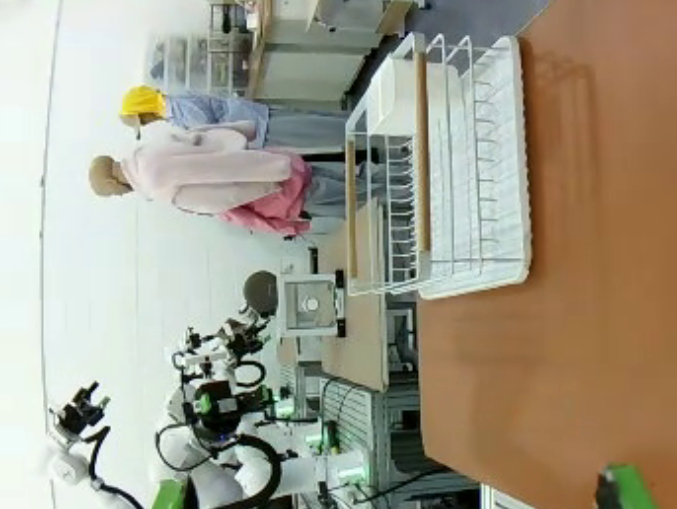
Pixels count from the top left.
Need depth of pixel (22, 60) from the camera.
539.0 centimetres
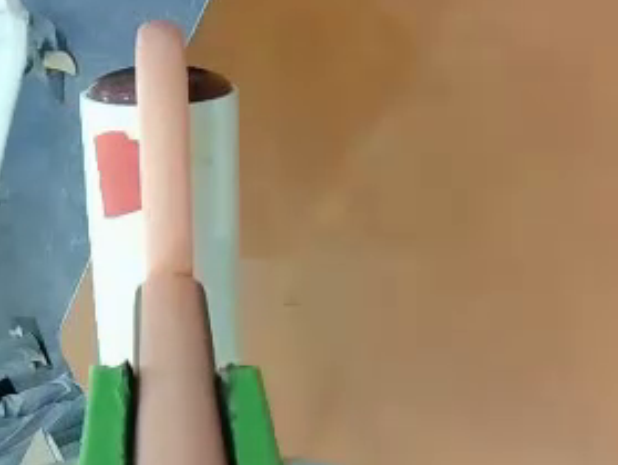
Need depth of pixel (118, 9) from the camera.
253.3 centimetres
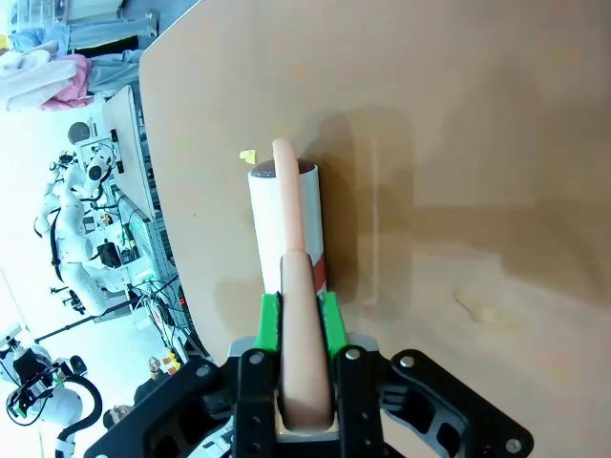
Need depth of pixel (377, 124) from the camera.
17.6 centimetres
